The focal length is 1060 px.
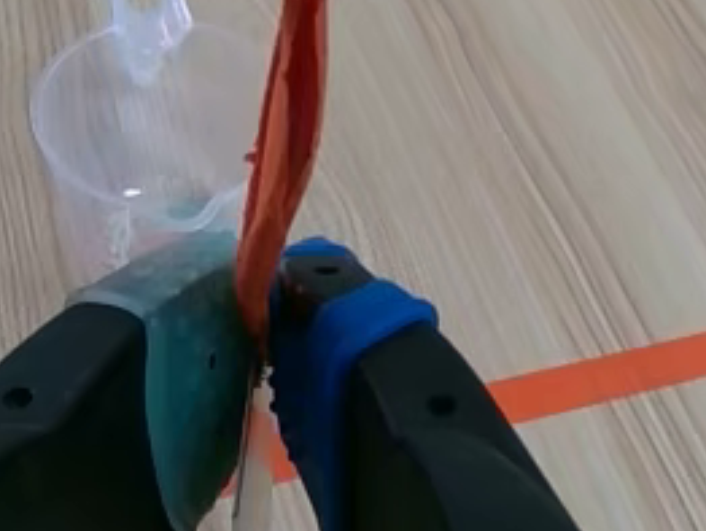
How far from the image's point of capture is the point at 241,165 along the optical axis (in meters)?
0.476

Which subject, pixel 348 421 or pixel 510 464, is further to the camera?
pixel 348 421

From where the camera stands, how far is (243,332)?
12.1cm

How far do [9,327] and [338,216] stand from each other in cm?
14.6

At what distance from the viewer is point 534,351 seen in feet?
1.453

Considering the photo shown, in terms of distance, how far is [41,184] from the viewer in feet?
1.500

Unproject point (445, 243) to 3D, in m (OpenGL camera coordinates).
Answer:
(0.041, 0.010, -0.467)

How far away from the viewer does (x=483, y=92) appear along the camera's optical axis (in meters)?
0.520

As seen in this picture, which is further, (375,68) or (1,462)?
(375,68)

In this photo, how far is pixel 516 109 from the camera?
1.693 feet

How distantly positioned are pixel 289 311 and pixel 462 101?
0.416 m

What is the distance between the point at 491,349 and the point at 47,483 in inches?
14.46

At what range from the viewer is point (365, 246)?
1.512 feet

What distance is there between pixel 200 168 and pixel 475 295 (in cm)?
13.4

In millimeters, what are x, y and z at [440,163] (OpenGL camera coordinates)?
(41, 48, -493)

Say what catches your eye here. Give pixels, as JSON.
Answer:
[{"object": "empty clear cup", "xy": [133, 130]}]

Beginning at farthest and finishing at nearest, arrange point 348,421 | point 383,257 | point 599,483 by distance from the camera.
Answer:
point 383,257 → point 599,483 → point 348,421

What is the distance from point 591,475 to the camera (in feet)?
1.361
